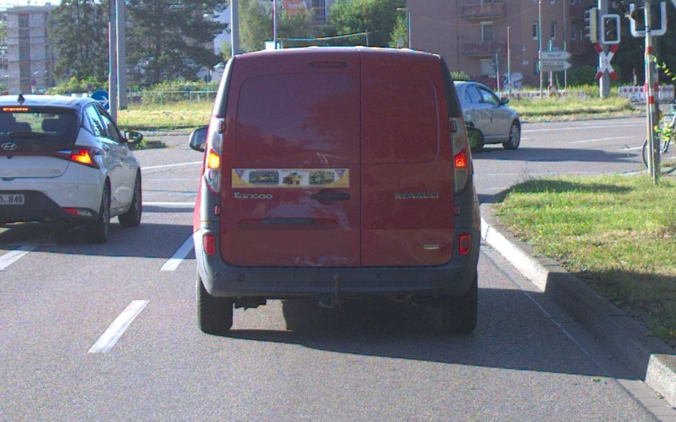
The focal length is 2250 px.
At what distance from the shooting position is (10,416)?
1054 cm

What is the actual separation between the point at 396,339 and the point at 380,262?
90 centimetres

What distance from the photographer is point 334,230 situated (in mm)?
13093

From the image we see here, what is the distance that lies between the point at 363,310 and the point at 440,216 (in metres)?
0.71

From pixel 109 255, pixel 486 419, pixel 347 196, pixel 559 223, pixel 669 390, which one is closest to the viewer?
pixel 486 419

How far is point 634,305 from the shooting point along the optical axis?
1453 cm

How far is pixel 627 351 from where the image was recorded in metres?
13.2

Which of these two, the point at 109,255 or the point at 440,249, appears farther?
the point at 109,255

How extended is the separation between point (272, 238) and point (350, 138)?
0.74 metres

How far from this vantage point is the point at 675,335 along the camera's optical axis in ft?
41.2

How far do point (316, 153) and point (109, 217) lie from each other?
851 cm

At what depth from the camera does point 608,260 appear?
687 inches

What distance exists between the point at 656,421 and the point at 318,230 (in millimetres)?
3115

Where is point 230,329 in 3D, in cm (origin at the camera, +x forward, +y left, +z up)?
(1346, 65, -71)

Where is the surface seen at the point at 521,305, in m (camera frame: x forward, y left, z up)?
(15.93, -1.30, -0.66)

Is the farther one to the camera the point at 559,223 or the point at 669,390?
the point at 559,223

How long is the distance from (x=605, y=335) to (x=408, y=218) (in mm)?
1724

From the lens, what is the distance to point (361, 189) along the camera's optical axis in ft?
43.0

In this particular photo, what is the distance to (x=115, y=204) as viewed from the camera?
843 inches

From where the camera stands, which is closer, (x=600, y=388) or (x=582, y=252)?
(x=600, y=388)

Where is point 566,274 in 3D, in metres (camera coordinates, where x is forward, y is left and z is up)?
(17.04, -1.73, -0.48)

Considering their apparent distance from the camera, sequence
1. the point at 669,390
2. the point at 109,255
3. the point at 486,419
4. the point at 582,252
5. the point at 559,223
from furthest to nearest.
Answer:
the point at 559,223 > the point at 109,255 > the point at 582,252 > the point at 669,390 > the point at 486,419

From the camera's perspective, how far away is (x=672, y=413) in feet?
35.3
